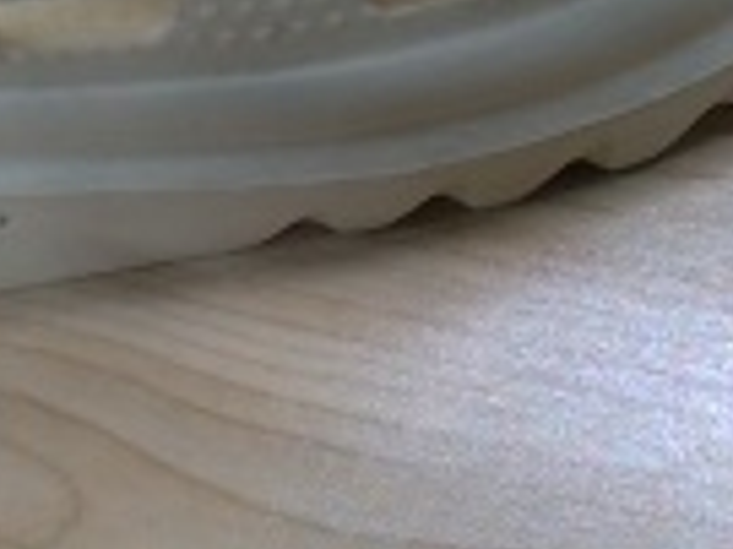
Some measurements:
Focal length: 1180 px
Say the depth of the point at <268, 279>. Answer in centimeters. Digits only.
13.9
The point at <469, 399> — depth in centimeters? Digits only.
12.6
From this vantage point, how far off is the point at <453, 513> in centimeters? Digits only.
12.1
